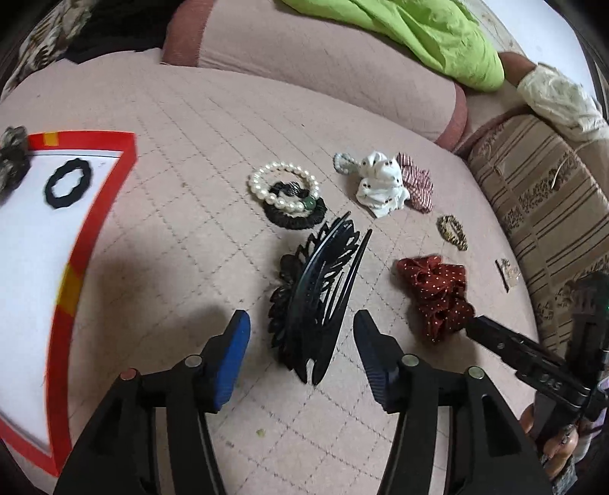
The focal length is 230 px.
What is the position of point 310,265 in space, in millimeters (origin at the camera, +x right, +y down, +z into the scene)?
(4, 6, 141)

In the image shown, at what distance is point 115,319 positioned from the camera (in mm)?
111

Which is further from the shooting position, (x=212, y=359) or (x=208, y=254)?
(x=208, y=254)

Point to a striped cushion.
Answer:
[540,198]

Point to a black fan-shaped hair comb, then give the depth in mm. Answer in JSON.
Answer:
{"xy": [315, 297], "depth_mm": 136}

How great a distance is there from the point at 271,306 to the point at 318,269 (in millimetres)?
42

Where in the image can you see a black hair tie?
(68, 182)

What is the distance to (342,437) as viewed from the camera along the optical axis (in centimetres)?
12.7

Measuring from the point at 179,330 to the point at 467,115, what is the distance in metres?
0.831

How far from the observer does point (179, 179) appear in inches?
6.95

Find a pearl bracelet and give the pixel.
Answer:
[283,187]

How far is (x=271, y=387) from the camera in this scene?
13.2 cm

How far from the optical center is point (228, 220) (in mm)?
178

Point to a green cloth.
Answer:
(418,34)

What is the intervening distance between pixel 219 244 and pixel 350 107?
39.7 centimetres

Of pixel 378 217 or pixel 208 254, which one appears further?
pixel 378 217

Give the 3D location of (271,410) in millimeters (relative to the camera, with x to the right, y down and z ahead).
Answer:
(-20, 97, 123)

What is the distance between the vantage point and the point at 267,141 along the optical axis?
0.788 ft

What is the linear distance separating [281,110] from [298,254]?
229 mm

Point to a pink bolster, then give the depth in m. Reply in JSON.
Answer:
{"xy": [324, 68], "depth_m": 0.365}

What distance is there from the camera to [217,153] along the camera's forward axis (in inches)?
8.10

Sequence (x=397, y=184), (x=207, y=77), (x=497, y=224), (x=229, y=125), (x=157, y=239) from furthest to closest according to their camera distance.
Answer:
(x=497, y=224) → (x=207, y=77) → (x=229, y=125) → (x=397, y=184) → (x=157, y=239)

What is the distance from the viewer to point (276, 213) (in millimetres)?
192
